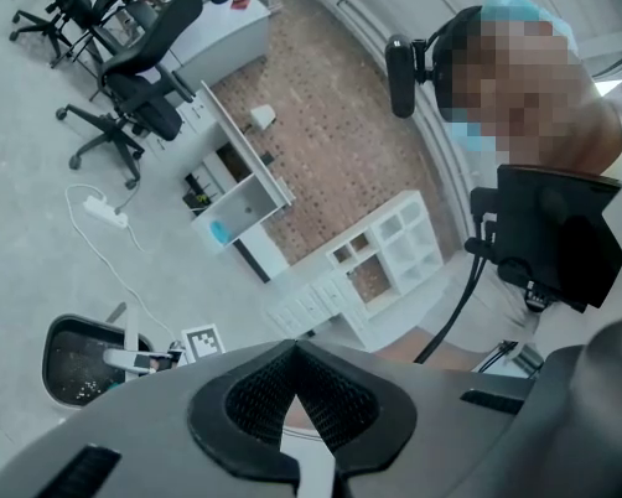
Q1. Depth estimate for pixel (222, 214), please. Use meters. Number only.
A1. 1.640

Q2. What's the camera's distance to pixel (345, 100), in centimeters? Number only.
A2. 169.2

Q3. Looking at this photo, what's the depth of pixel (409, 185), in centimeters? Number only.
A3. 205.3

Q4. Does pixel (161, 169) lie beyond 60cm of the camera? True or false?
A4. True.

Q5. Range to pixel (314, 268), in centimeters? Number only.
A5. 165.3

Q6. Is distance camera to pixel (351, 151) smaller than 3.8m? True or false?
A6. True.

